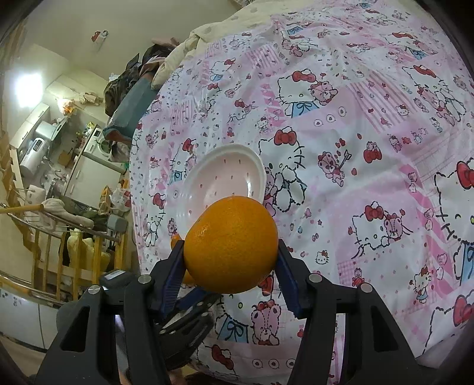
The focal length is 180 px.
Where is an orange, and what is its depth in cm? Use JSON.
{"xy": [231, 246], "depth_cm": 9.0}
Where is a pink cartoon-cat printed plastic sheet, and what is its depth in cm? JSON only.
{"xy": [351, 99], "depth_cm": 20.0}
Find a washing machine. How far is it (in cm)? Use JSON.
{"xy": [97, 147], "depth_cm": 216.0}
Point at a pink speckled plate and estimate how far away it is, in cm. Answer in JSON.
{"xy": [229, 170], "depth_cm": 34.3}
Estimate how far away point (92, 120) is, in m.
2.177
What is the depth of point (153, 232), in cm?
39.2
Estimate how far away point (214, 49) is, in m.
0.546
